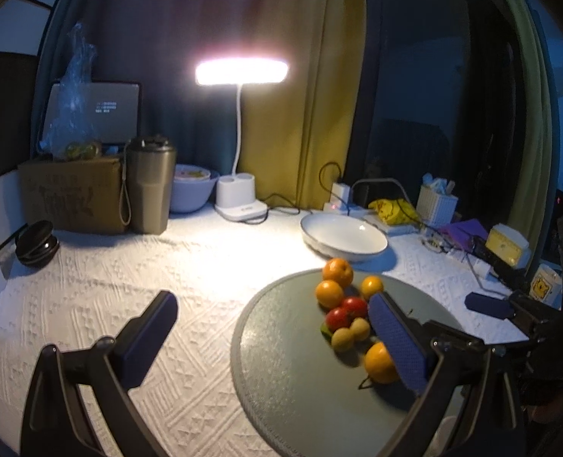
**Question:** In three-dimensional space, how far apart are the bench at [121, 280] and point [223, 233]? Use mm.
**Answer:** About 210 mm.

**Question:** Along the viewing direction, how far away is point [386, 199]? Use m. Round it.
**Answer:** About 0.56 m.

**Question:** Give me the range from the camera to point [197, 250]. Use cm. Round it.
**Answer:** About 35 cm.

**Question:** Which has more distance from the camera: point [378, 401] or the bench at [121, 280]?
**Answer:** The bench at [121, 280].

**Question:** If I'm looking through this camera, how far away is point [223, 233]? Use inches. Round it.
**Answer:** About 17 in.

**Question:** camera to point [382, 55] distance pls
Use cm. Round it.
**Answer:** About 51 cm.

